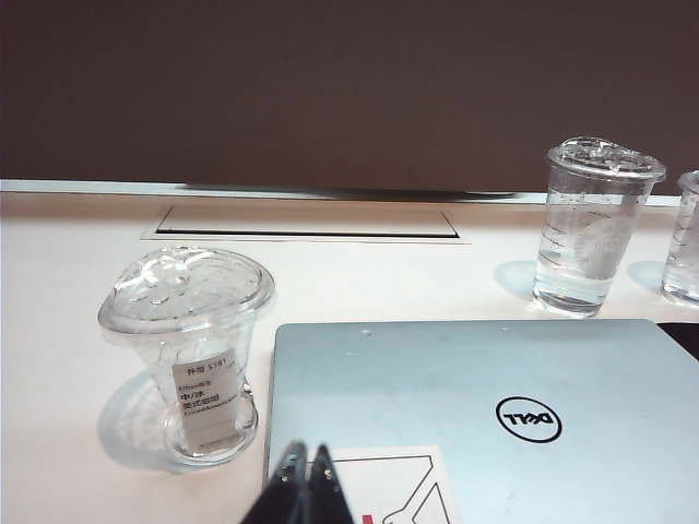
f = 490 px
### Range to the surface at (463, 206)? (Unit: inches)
~29.3 in.

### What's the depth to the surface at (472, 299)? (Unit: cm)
~49.2 cm.

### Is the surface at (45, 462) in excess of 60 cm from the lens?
No.

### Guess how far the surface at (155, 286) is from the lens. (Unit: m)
~0.269 m.

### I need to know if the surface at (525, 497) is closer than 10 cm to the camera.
No.

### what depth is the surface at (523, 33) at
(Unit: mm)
~643 mm.

